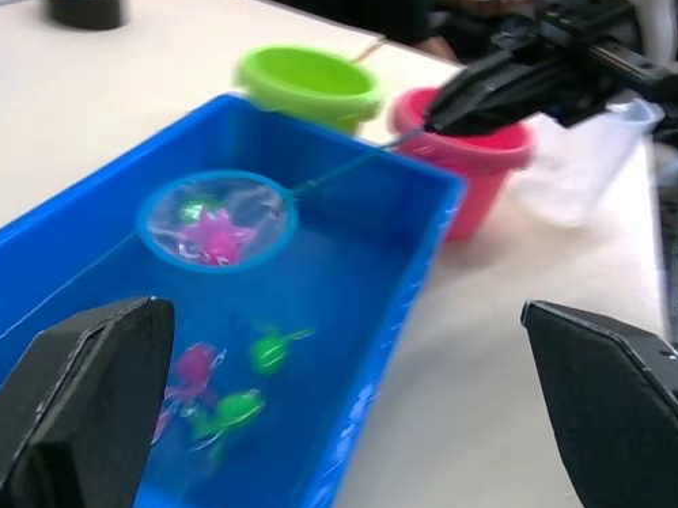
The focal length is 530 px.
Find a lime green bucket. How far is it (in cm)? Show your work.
Pixel: (319, 97)
Edges: (239, 63), (380, 106)
Size in pixels = √((380 - 239)² + (106 - 63)²) = 147 px
Actual size ≈ 10.6 cm
Depth = focal length · actual size / size in pixels = 530 · 10.6 / 147 = 38.2 cm
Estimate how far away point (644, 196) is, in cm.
56.7
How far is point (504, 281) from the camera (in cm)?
40.2
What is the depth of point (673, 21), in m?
0.24
